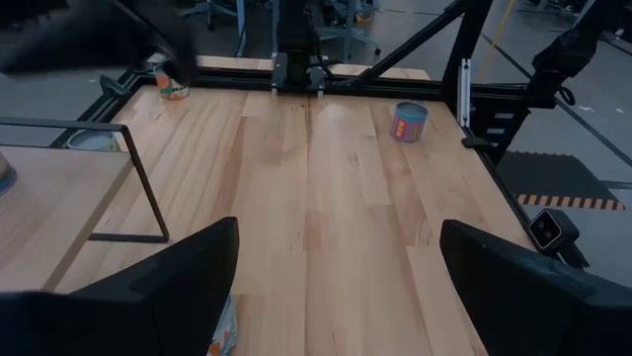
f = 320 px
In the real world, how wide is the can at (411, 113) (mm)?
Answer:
I'd put it at 59 mm.
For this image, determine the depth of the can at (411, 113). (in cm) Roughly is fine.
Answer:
Depth: 62 cm.
